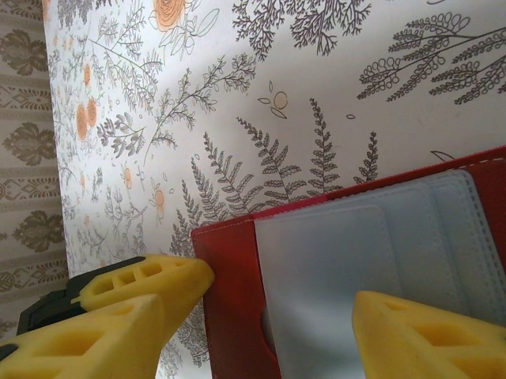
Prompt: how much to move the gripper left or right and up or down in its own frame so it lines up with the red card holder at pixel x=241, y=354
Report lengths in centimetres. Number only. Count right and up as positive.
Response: -0.8, -7.1

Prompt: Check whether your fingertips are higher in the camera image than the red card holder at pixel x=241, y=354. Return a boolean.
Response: true

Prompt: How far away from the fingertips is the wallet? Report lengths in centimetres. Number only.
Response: 5.0

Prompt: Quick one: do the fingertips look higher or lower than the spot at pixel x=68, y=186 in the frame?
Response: lower

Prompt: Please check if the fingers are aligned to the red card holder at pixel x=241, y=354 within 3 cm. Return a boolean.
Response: false

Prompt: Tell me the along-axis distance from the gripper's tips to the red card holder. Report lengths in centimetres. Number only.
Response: 3.6

